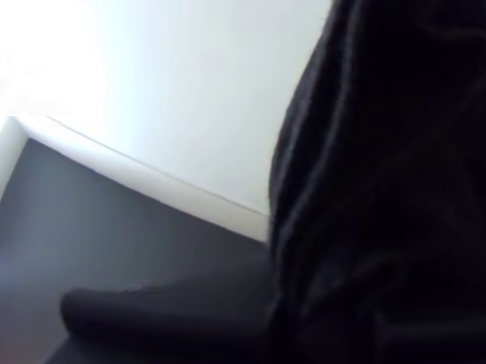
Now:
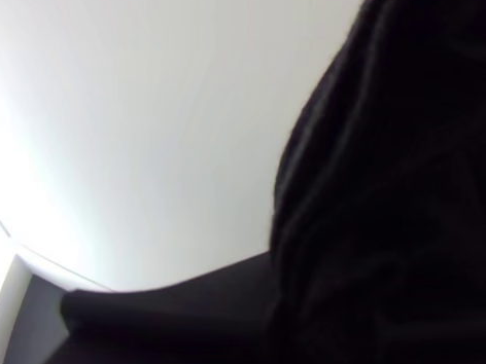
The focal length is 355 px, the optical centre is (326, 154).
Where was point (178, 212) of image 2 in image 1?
[214, 14]
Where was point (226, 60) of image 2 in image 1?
out of view
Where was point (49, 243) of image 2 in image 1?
[46, 90]
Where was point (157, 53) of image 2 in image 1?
out of view
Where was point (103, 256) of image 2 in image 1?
[105, 100]
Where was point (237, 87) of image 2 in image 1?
out of view
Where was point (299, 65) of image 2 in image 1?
out of view
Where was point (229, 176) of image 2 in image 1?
out of view
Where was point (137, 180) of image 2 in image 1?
out of view
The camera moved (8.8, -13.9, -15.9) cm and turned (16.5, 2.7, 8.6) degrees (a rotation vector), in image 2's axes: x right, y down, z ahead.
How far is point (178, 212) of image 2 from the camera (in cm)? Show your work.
Match in image 1: (214, 14)
Lens distortion: too large to triangulate
Depth by eye ≈ 60.3 cm
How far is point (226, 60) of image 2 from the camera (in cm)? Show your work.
Match in image 1: out of view, so can't triangulate
Depth by eye ≈ 36.3 cm
